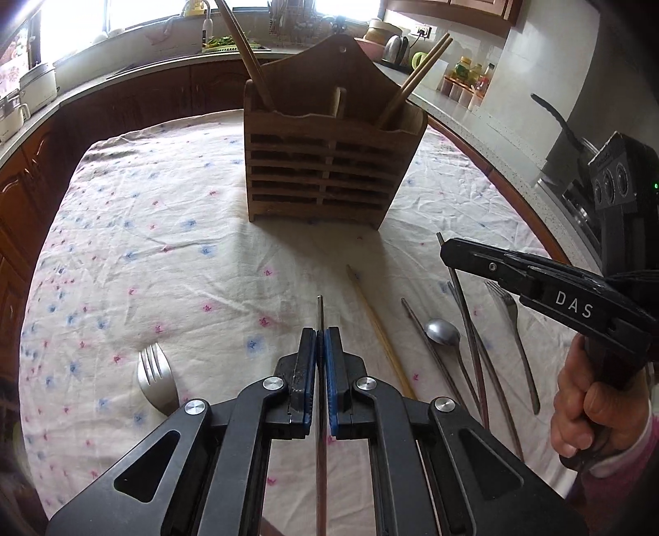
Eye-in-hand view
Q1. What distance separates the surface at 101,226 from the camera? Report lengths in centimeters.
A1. 21.2 centimetres

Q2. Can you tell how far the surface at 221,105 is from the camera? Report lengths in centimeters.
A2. 95.2 centimetres

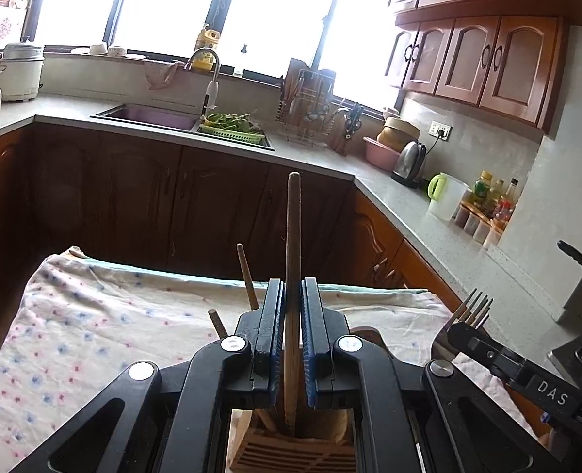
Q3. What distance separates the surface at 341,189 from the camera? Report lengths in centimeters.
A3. 125.1 centimetres

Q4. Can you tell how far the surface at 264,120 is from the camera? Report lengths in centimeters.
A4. 153.2 centimetres

